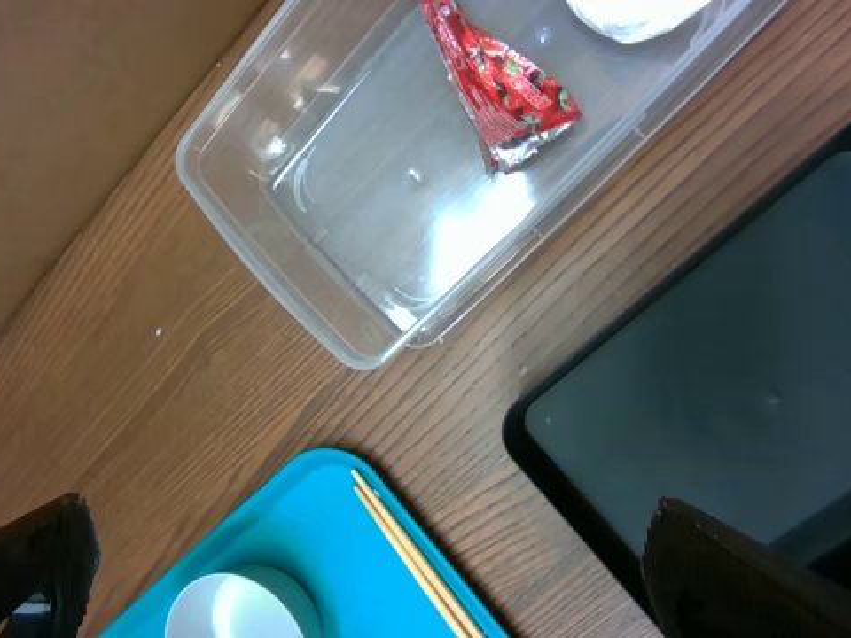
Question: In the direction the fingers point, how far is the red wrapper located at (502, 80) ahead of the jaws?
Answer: approximately 33.1 centimeters

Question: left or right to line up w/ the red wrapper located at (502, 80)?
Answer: right

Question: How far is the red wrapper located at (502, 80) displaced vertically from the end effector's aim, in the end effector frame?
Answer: up by 5.6 centimeters

